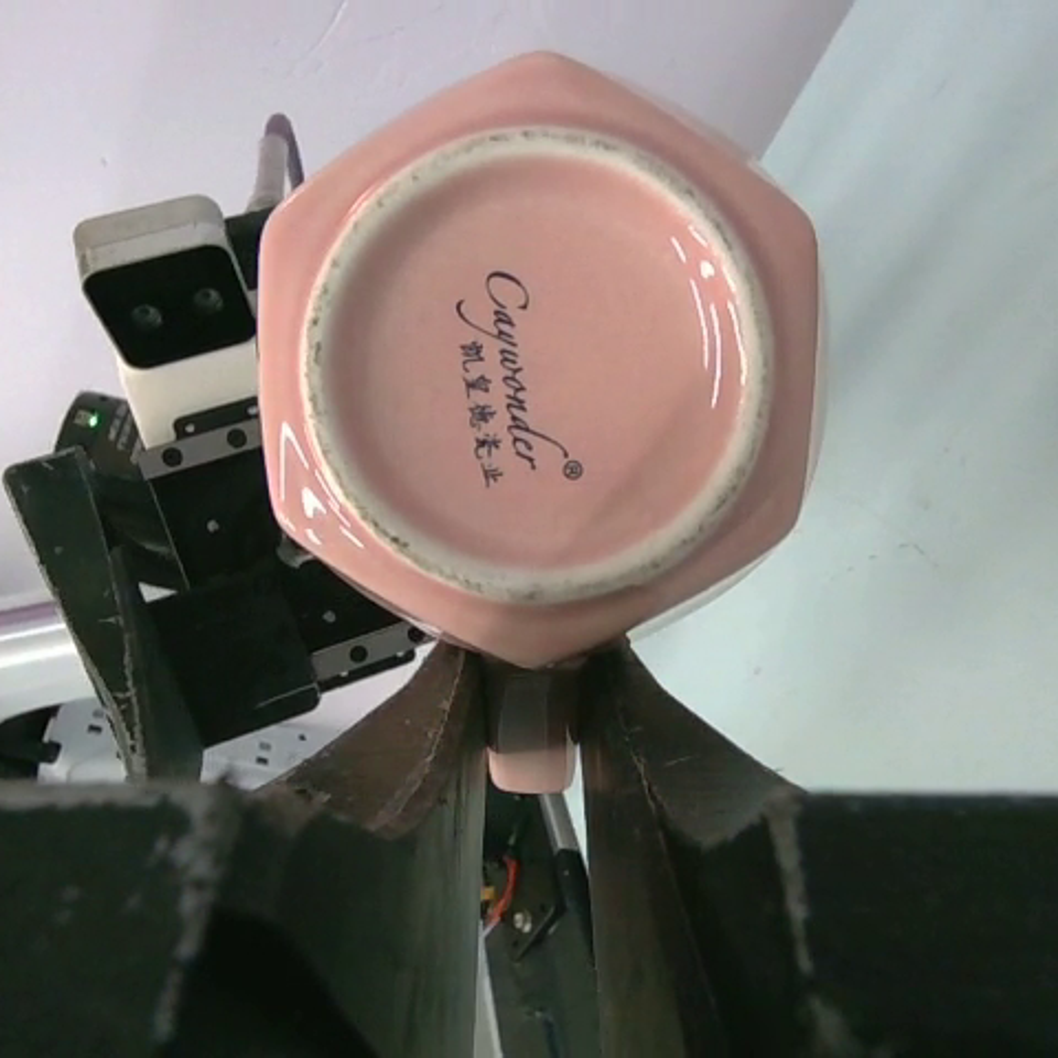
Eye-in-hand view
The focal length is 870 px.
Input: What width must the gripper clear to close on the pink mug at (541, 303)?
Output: 2.3 inches
